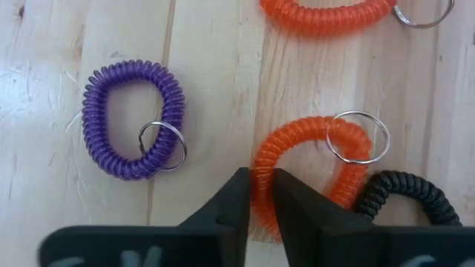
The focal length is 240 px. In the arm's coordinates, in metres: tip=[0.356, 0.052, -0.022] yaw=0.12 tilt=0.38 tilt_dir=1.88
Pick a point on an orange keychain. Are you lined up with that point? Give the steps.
Orange keychain: at (312, 160)
Where the gripper would land: (262, 175)
Gap right in the image ≈ 0.022 m
Gap up in the image ≈ 0.007 m
Image right, in the arm's axes = (cos(yaw), sin(yaw)) = (cos(0.12), sin(0.12)) = (0.993, 0.120)
Image up, in the arm's axes = (-sin(yaw), cos(yaw)) = (-0.120, 0.993)
Move = gap right × image right + gap up × image up = 0.022 × (0.993, 0.120) + 0.007 × (-0.120, 0.993) = (0.021, 0.010) m
Goal = tip + move = (0.356, 0.052) + (0.021, 0.010) = (0.377, 0.062) m
Length of the move = √(0.021² + 0.010²) = 0.023 m
Lined up (within 0.02 m)? 0.023 ≥ 0.02, so no
